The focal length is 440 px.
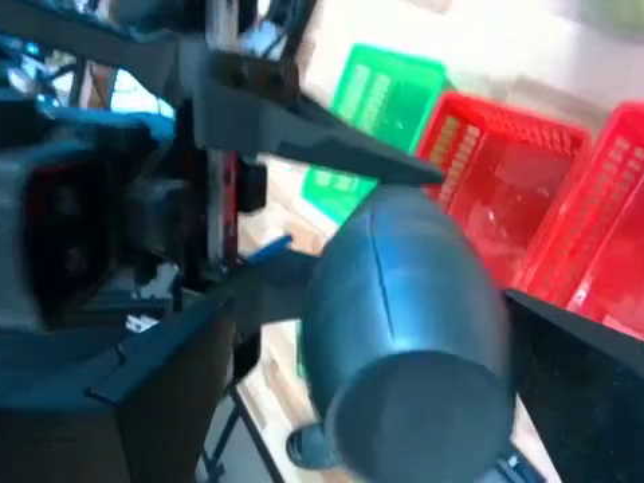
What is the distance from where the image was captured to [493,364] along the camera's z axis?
0.243ft

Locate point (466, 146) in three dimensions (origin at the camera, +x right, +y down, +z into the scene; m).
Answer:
(0.115, -0.075, 0.343)

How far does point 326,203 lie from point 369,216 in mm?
319

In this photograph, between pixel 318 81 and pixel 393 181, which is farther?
pixel 318 81

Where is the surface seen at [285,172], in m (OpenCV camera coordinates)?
(-0.046, -0.087, 0.552)

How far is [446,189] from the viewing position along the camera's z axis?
0.356m

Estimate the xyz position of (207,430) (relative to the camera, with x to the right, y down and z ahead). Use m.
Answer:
(-0.024, 0.039, 0.092)

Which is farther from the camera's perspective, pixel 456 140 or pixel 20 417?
pixel 456 140

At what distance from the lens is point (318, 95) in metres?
0.510

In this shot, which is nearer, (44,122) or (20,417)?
(20,417)

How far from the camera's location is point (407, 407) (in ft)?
0.248

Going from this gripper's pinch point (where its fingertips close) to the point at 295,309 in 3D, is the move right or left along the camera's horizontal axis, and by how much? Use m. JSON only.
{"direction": "left", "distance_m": 0.022}

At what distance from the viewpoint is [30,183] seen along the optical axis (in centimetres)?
11.0

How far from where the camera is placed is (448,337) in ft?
0.243

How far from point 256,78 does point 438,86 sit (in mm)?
211

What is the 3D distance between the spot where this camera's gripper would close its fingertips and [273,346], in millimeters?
459

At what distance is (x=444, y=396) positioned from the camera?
0.075 meters

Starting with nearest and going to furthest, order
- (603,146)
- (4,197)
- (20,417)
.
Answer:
(20,417), (4,197), (603,146)

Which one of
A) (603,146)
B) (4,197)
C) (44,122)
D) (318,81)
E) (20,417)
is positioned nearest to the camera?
(20,417)

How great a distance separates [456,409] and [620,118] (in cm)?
22.4

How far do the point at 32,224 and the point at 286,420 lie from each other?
0.464 metres

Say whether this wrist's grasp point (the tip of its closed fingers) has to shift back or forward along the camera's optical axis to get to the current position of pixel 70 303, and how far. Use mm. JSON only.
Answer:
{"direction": "forward", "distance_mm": 20}

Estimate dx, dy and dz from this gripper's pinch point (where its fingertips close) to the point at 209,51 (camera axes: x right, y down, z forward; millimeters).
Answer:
(-46, -74, 20)

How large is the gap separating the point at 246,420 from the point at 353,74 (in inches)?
17.74

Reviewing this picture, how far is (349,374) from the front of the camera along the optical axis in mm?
74

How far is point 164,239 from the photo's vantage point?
149 millimetres

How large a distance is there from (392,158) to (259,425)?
511 mm
